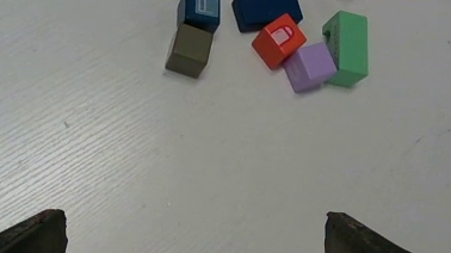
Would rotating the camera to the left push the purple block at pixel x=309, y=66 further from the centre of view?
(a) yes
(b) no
(a)
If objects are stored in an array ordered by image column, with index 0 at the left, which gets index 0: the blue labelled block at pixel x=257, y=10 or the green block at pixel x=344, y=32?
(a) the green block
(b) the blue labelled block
(b)
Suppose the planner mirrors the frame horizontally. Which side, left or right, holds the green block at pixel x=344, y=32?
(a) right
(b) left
(b)
